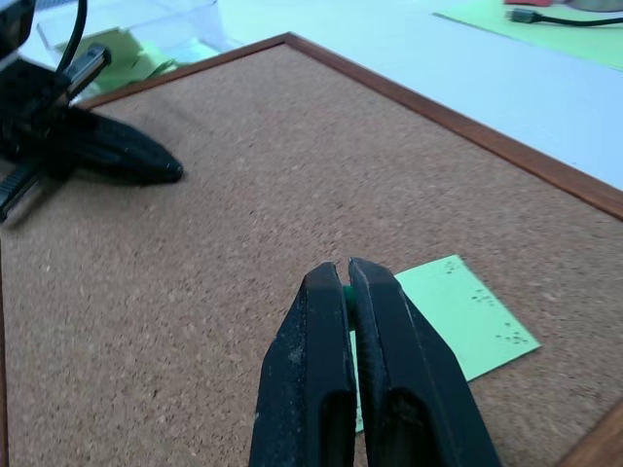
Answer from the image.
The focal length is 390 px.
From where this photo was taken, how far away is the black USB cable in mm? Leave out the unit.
370

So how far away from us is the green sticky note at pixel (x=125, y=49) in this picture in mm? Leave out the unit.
331

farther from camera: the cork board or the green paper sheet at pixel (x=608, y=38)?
green paper sheet

